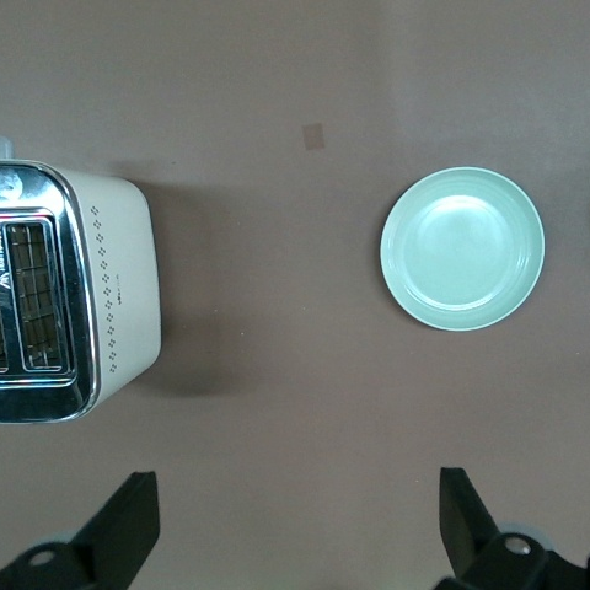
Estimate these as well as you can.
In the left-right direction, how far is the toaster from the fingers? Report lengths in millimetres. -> left: 272 mm
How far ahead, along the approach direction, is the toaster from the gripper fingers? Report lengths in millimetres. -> 310 mm
